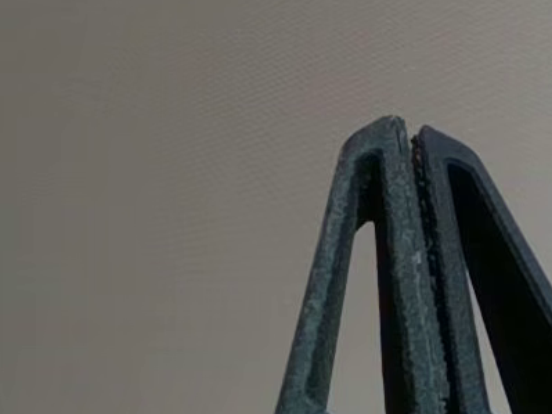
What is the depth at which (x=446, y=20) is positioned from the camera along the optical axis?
434mm

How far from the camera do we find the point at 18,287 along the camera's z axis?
0.52 m

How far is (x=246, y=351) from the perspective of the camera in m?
0.58

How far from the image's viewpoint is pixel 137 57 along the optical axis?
0.43m

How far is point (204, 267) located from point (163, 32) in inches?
6.08

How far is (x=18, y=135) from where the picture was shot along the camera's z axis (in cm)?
45.5

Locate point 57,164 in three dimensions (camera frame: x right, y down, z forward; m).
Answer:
(-0.113, -0.022, 0.468)

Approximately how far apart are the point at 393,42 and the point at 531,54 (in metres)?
0.07

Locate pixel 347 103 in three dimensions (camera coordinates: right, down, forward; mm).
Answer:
(35, -53, 461)

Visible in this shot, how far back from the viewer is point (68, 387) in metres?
0.58

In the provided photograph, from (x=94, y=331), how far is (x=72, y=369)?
0.119 feet

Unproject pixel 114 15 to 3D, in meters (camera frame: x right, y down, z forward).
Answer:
(-0.076, -0.088, 0.416)

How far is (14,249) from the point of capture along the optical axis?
0.50 m

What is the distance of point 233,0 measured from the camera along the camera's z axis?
1.369 feet

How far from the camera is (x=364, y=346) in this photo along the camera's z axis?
575 millimetres

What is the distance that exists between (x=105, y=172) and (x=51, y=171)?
27mm

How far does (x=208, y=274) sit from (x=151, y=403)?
12.2 centimetres

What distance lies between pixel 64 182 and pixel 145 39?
0.10 m
